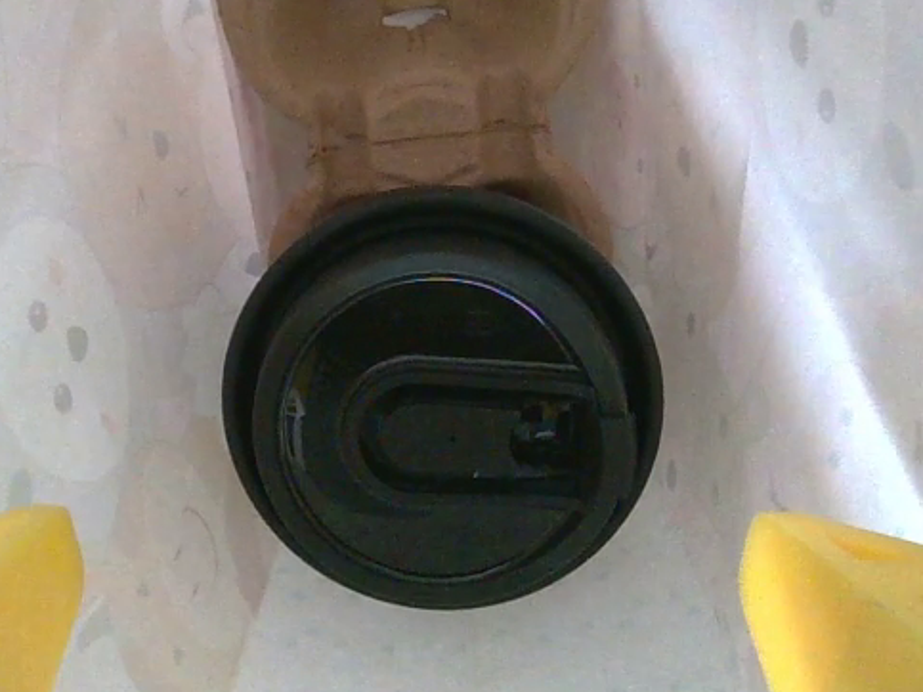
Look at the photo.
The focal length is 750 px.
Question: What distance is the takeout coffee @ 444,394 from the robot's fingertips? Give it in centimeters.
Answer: 4.5

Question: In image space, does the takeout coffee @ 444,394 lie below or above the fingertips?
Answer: above

